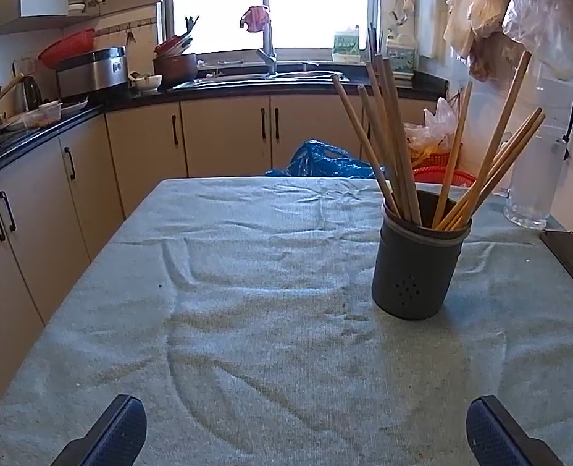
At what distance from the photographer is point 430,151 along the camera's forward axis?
1235 millimetres

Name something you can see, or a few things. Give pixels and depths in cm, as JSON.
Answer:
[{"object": "dark grey utensil holder", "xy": [414, 272], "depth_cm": 31.2}]

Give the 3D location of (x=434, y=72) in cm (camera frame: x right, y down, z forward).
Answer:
(62.9, -72.5, 147.0)

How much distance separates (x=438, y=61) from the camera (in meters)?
1.422

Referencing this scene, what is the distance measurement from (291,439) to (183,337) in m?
0.138

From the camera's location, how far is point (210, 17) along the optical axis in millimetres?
1833

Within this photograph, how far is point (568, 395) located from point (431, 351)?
5.39 inches

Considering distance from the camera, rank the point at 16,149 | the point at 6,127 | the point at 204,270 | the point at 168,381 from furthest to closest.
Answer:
the point at 6,127, the point at 16,149, the point at 204,270, the point at 168,381

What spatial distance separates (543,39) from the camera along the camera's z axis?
0.578 metres

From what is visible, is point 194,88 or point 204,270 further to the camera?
point 194,88

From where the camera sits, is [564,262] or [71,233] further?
[71,233]

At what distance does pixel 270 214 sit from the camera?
1.745 ft

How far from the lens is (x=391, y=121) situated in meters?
0.258

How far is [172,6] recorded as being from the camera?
177.2 centimetres

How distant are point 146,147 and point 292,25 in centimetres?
101.6

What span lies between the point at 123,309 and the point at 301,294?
0.181m

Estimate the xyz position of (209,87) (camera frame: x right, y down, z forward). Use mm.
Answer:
(-315, -597, 1447)

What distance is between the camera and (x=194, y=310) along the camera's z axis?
350mm
